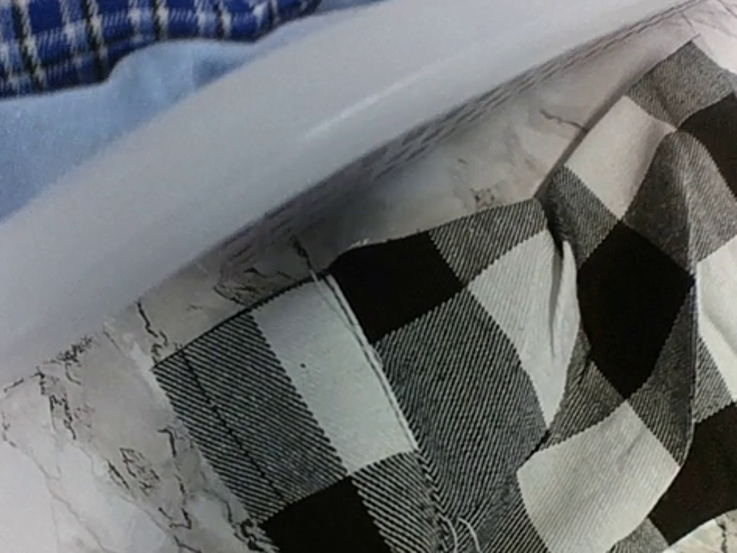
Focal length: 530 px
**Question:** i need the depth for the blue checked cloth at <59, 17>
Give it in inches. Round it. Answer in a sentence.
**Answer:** The z-distance from the camera to the blue checked cloth at <59, 17> is 2 inches.

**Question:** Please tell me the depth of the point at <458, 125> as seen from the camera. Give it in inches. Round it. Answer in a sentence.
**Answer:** The distance between the lens and the point at <458, 125> is 6 inches.

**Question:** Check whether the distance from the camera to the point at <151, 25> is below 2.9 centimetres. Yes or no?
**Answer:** No.

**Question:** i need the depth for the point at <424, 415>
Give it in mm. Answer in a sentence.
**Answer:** Along the camera's viewing axis, the point at <424, 415> is 122 millimetres out.

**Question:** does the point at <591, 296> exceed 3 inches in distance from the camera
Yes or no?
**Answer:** Yes.

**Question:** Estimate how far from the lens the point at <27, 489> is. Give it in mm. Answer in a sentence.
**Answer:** From the viewpoint of this photo, the point at <27, 489> is 126 millimetres away.

